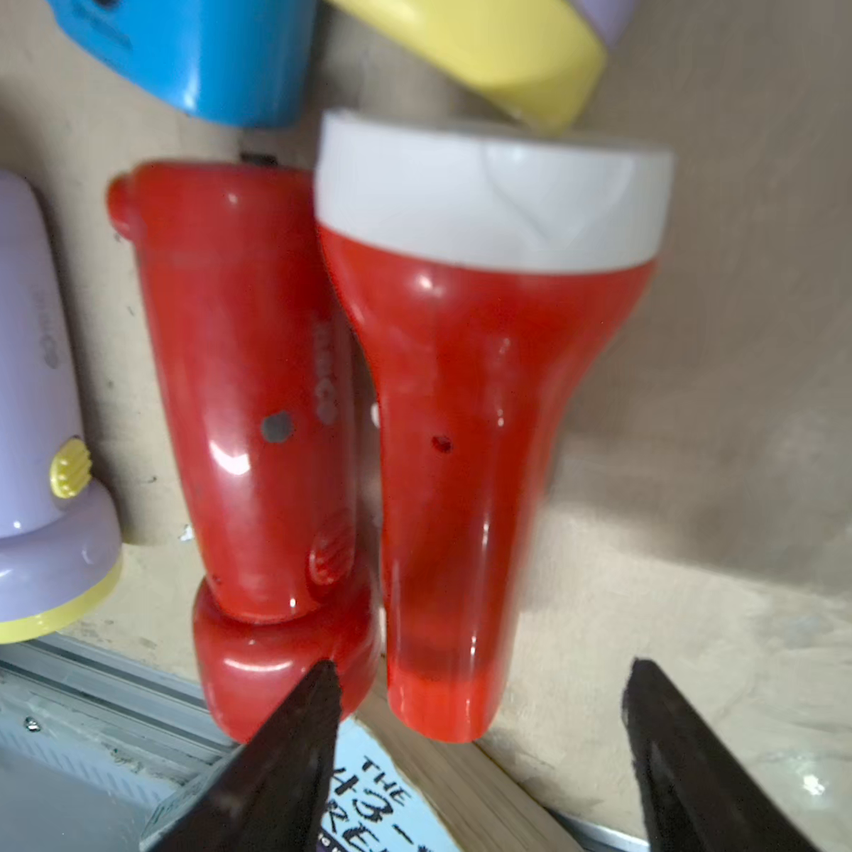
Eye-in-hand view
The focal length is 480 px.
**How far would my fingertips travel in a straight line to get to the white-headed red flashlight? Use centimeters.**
about 5.8 cm

